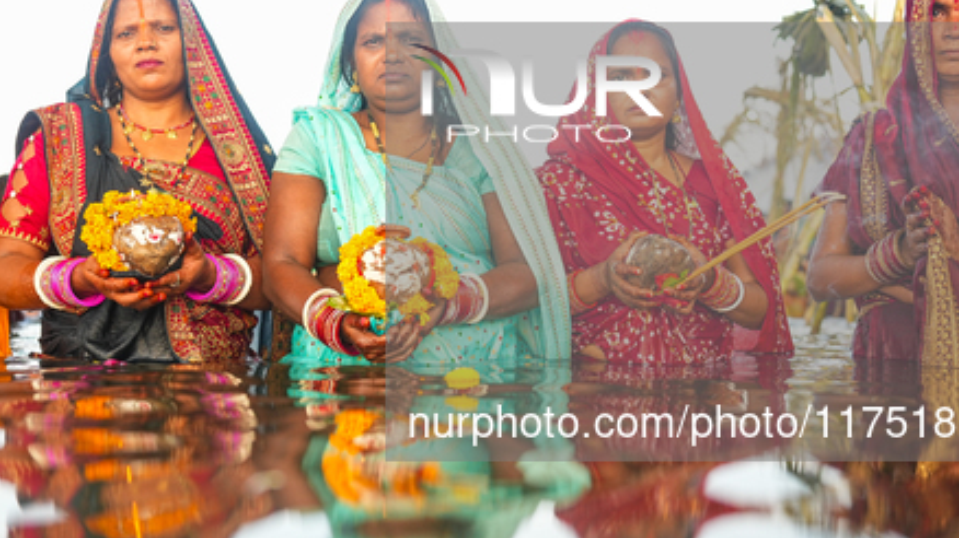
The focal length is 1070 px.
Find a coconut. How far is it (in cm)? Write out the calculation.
Position in the image: (395, 270)
Opposite edges: (360, 256), (430, 283)
Size in the image = sqrt((430 - 360)^2 + (283 - 256)^2) = 75 px
Real size ≈ 10.9 cm
Distance from the camera = focal length * real size / size in the image = 1070 * 10.9 / 75 = 155.5 cm
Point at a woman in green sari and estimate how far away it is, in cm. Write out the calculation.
Position in the image: (414, 197)
Opposite edges: (344, 9), (467, 359)
Size in the image = sqrt((467 - 344)^2 + (359 - 9)^2) = 371 px
Real size ≈ 64.2 cm
Distance from the camera = focal length * real size / size in the image = 1070 * 64.2 / 371 = 185.2 cm
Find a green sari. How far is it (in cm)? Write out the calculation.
Position in the image: (434, 215)
Opposite edges: (325, 71), (548, 359)
Size in the image = sqrt((548 - 325)^2 + (359 - 71)^2) = 364 px
Real size ≈ 61.6 cm
Distance from the camera = focal length * real size / size in the image = 1070 * 61.6 / 364 = 181.1 cm
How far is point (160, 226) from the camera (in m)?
1.754
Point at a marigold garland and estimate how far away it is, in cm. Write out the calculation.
Position in the image: (368, 294)
Opposite edges: (338, 272), (456, 283)
Size in the image = sqrt((456 - 338)^2 + (283 - 272)^2) = 119 px
Real size ≈ 17.7 cm
Distance from the camera = focal length * real size / size in the image = 1070 * 17.7 / 119 = 159.2 cm
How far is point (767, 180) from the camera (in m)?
1.525
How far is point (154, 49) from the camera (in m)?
2.154
